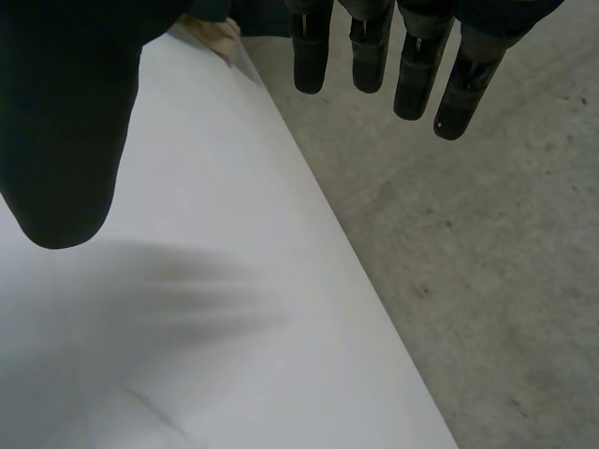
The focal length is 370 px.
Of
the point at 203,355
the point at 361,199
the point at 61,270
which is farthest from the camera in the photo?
the point at 361,199

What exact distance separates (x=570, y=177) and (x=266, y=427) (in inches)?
21.96

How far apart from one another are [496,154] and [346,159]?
26.1 centimetres

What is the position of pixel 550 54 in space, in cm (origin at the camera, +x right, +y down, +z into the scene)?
(40.3, -26.4, 57.8)

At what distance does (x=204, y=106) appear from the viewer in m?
0.479

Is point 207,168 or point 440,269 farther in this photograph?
point 440,269

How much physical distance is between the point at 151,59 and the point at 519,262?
0.586m

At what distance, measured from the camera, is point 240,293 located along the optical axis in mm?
317

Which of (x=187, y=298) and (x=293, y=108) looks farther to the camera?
(x=293, y=108)

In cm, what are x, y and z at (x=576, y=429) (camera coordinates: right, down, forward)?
(38.4, 28.6, 50.2)

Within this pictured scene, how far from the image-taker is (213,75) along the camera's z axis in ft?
1.905

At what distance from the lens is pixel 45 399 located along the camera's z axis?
0.159 meters

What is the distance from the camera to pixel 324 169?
0.746m

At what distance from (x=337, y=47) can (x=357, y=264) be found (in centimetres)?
45.6

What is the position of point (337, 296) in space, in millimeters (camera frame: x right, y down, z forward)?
(54, 100, 489)

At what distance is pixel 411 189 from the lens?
656mm

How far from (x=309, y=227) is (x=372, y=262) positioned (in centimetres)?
18.3

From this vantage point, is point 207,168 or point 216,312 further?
point 207,168

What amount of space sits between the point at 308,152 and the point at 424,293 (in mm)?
359

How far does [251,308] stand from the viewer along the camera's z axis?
1.042 ft

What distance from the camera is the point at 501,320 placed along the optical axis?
56.2 centimetres

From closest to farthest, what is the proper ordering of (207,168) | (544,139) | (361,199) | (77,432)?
(77,432) < (207,168) < (544,139) < (361,199)

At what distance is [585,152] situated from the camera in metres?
0.539
